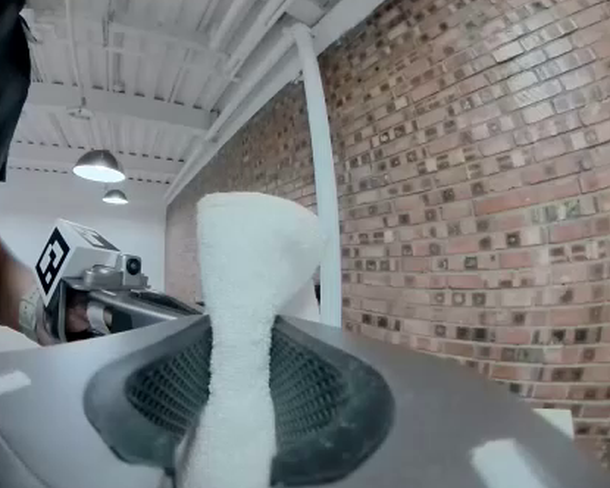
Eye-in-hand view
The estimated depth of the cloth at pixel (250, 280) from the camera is 4.0 in.
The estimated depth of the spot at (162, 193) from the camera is 159.5 in.
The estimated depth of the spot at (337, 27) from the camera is 40.2 in.
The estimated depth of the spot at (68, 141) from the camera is 81.1 in.
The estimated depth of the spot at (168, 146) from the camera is 119.2 in.
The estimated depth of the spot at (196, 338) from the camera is 3.3 in.
